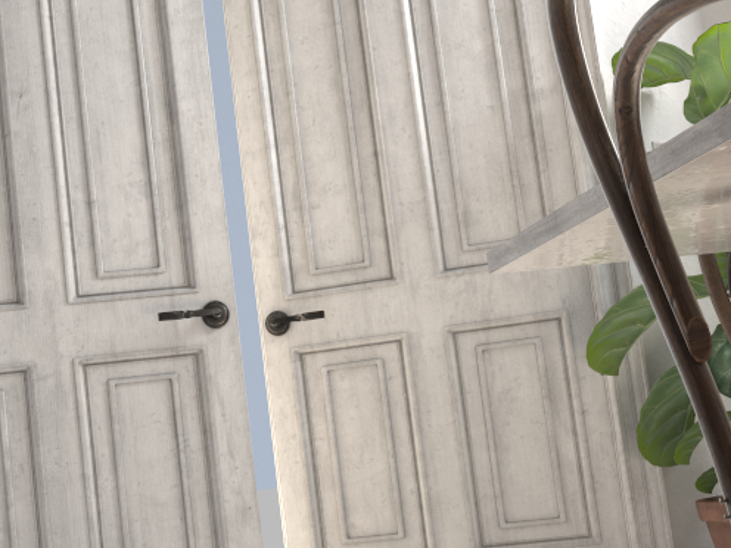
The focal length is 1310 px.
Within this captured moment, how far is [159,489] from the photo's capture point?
12.0ft

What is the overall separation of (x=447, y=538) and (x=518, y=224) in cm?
99

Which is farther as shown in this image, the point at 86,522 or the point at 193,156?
the point at 193,156

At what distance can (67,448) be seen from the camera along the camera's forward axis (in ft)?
11.8

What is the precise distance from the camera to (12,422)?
361 centimetres

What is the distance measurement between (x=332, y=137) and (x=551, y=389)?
106 cm

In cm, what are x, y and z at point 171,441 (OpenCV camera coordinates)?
(-55, 48, 369)

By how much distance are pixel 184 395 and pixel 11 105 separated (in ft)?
3.22

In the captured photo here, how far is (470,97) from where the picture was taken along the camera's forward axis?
415 centimetres

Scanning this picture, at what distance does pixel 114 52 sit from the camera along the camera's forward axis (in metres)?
3.85

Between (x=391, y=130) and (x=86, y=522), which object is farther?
(x=391, y=130)

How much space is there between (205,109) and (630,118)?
2.84m

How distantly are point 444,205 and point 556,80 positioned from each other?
510mm

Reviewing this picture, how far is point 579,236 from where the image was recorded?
1.57m

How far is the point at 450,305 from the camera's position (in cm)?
407

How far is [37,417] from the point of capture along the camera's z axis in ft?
11.8

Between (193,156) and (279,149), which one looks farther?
(279,149)

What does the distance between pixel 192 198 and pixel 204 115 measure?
0.25 m

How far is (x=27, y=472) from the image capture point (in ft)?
11.8

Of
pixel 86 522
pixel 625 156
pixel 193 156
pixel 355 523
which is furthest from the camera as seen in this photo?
pixel 355 523

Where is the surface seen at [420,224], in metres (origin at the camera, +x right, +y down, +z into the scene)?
(0.17, -0.15, 4.12)

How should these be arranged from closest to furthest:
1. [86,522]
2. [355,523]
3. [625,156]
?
[625,156] < [86,522] < [355,523]

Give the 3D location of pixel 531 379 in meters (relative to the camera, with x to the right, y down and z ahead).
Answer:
(0.50, 0.32, 4.02)
